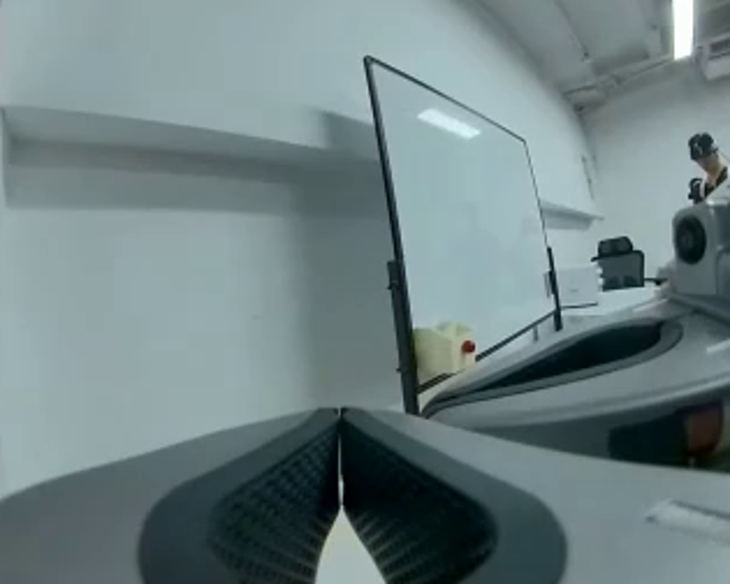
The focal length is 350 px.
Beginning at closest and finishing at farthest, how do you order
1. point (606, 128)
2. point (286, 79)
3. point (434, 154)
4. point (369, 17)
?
point (286, 79) < point (434, 154) < point (369, 17) < point (606, 128)

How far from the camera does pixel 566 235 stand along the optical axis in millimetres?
2973

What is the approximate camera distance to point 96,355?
1.976ft

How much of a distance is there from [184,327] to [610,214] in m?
5.349

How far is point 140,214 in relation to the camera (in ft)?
2.205

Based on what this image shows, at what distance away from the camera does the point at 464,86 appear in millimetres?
1568

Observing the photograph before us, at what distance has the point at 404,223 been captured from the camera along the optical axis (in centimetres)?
84.5

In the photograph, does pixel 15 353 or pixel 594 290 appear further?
pixel 594 290

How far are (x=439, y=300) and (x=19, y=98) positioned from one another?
101.8 centimetres

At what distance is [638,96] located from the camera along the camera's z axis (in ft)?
12.183

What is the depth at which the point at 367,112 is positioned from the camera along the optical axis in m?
1.018

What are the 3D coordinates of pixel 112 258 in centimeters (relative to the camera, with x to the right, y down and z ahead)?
(-52.8, -5.8, 63.1)

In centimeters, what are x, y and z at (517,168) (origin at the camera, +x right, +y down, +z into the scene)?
(71.2, -55.3, 149.3)

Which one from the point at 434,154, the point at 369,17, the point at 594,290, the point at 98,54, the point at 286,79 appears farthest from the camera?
the point at 594,290

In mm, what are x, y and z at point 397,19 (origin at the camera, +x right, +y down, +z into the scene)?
(158, -1144, 1226)

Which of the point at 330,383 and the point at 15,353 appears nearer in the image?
the point at 15,353

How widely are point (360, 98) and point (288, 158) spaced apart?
337mm

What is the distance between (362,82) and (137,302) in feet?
3.046

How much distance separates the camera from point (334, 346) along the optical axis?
103.7 cm

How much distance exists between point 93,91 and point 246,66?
14.78 inches

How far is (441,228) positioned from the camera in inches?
37.97

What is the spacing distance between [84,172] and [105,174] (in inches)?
1.79

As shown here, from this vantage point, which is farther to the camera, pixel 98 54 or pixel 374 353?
pixel 374 353
